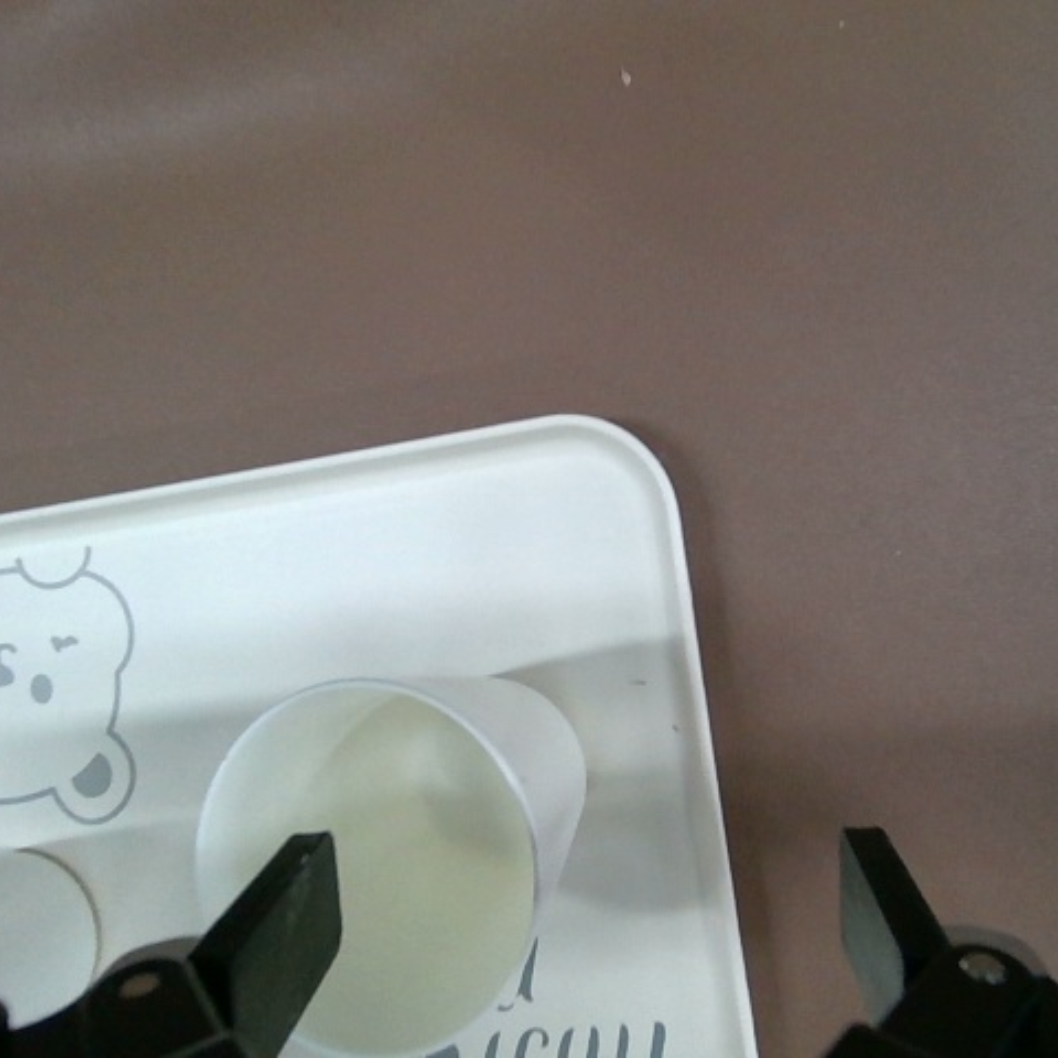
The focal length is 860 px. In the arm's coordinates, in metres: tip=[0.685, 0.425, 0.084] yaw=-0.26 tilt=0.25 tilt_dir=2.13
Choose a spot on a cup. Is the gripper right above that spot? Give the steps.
Cup: pixel (446, 783)
Spot straight below the gripper: (658, 754)
Offset right in the image ≈ -0.063 m
Offset up in the image ≈ -0.008 m
Image right, in the arm's axes = (cos(yaw), sin(yaw)) = (cos(-0.26), sin(-0.26)) = (0.966, -0.257)
Image up, in the arm's axes = (-sin(yaw), cos(yaw)) = (0.257, 0.966)
Move = offset right × image right + offset up × image up = -0.063 × (0.966, -0.257) + (-0.008) × (0.257, 0.966) = (-0.063, 0.008) m
Target = tip + move = (0.685, 0.425) + (-0.063, 0.008) = (0.622, 0.433) m
Length of the move = √((-0.063)² + 0.008²) = 0.064 m
Lined up (within 0.02 m)? 0.064 ≥ 0.02, so no
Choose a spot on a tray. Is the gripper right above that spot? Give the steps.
Tray: pixel (514, 549)
Spot straight below the gripper: (658, 754)
Offset right in the image ≈ -0.042 m
Offset up in the image ≈ 0.060 m
Image right, in the arm's axes = (cos(yaw), sin(yaw)) = (cos(-0.26), sin(-0.26)) = (0.966, -0.257)
Image up, in the arm's axes = (-sin(yaw), cos(yaw)) = (0.257, 0.966)
Move = offset right × image right + offset up × image up = -0.042 × (0.966, -0.257) + 0.060 × (0.257, 0.966) = (-0.025, 0.069) m
Target = tip + move = (0.685, 0.425) + (-0.025, 0.069) = (0.660, 0.494) m
Length of the move = √((-0.025)² + 0.069²) = 0.073 m
Lined up (within 0.02 m)? 0.073 ≥ 0.02, so no
